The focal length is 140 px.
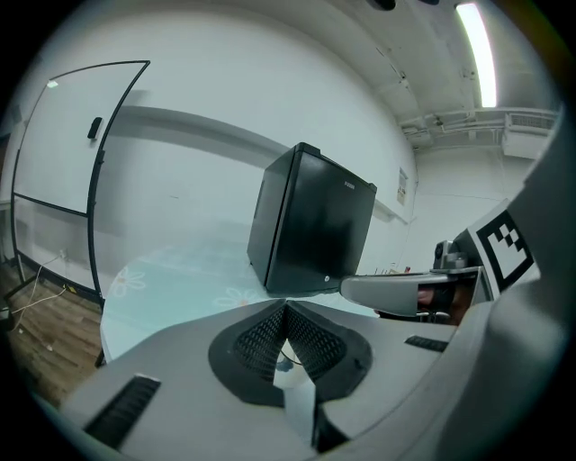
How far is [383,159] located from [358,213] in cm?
149.8

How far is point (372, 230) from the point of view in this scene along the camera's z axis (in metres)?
1.619

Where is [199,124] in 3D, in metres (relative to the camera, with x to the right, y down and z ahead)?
(-0.559, -0.668, 0.633)

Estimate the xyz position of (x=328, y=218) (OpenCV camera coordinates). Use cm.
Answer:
(12.5, -3.9, 41.8)

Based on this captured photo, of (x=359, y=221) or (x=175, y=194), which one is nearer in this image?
(x=359, y=221)

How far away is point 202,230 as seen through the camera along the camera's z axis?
2.670 feet

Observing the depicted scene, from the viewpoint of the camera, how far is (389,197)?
59.49 inches

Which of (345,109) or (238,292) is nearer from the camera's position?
(238,292)

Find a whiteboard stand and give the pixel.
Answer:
(81, 171)

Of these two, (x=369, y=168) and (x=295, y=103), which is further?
(x=369, y=168)

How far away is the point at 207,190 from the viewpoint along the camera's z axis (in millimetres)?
783

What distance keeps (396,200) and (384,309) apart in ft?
7.157

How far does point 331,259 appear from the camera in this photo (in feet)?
1.504

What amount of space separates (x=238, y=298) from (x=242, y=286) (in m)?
0.066

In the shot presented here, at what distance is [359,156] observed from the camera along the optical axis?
1.139 metres

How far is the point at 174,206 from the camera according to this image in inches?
27.77

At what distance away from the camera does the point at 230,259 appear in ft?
1.969

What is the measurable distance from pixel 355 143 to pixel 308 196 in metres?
1.193
